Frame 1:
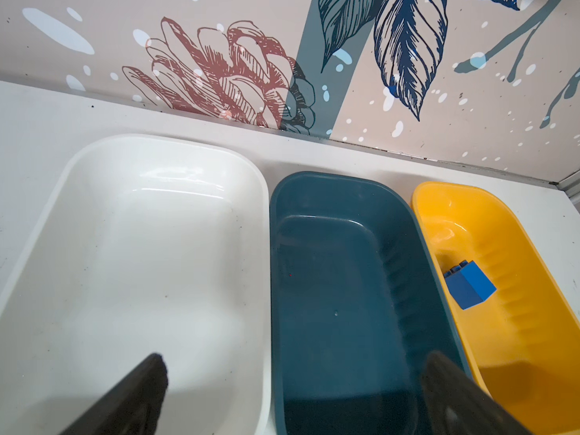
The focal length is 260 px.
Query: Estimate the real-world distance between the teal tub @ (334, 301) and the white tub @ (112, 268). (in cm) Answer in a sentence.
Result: The 3D distance between the teal tub @ (334, 301) and the white tub @ (112, 268) comes to 21.4 centimeters.
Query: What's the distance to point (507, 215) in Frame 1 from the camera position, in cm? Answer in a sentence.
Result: Looking through the camera, point (507, 215) in Frame 1 is about 34.5 centimeters away.
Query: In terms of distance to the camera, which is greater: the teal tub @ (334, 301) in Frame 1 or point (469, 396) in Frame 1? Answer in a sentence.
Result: Looking at the teal tub @ (334, 301) in Frame 1 and point (469, 396) in Frame 1, the one further back is the teal tub @ (334, 301) in Frame 1.
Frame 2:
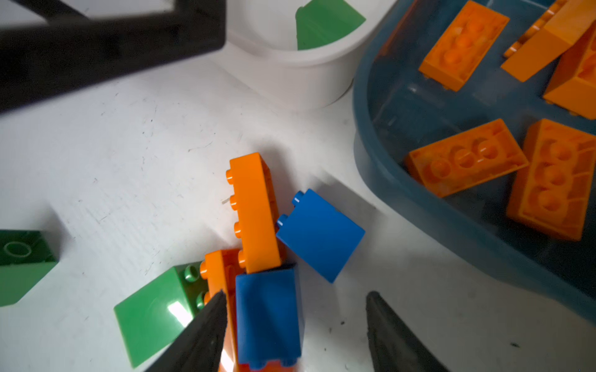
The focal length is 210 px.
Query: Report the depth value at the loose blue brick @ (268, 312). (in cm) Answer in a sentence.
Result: Looking through the camera, the loose blue brick @ (268, 312) is about 10.6 centimeters away.
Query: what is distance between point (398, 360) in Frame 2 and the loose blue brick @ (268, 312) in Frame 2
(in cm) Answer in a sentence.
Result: Point (398, 360) in Frame 2 and the loose blue brick @ (268, 312) in Frame 2 sit about 6.3 centimeters from each other.
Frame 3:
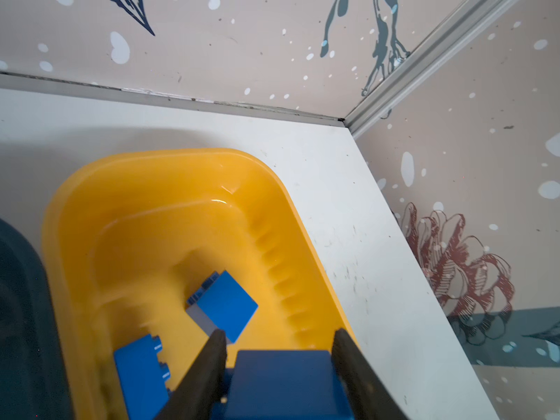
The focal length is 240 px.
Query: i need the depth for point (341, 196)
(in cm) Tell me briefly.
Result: The z-distance from the camera to point (341, 196) is 38.1 centimeters.
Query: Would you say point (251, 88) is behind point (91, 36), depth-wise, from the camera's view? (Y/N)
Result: Y
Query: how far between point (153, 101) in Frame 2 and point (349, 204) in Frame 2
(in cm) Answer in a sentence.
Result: The actual distance between point (153, 101) in Frame 2 and point (349, 204) in Frame 2 is close to 18.4 centimeters.
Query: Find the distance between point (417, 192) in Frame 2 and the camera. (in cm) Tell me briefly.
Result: The depth of point (417, 192) in Frame 2 is 8.0 centimeters.
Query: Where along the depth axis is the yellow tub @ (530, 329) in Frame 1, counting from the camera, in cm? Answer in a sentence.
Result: In camera coordinates, the yellow tub @ (530, 329) in Frame 1 has a depth of 31.5 centimeters.
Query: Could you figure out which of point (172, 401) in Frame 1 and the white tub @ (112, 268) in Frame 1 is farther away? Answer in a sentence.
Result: Between point (172, 401) in Frame 1 and the white tub @ (112, 268) in Frame 1, the one lying at greater depth is the white tub @ (112, 268) in Frame 1.
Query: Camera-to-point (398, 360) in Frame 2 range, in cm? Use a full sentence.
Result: The camera's distance to point (398, 360) in Frame 2 comes out to 6.6 centimeters.
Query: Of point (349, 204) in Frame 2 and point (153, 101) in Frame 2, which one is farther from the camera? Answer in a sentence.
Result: Of point (153, 101) in Frame 2 and point (349, 204) in Frame 2, the one sitting further away is point (153, 101) in Frame 2.
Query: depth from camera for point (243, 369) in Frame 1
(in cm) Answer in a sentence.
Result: Point (243, 369) in Frame 1 lies at roughly 22.7 centimeters from the camera.
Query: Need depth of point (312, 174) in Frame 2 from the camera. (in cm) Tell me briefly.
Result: The depth of point (312, 174) in Frame 2 is 15.4 centimeters.
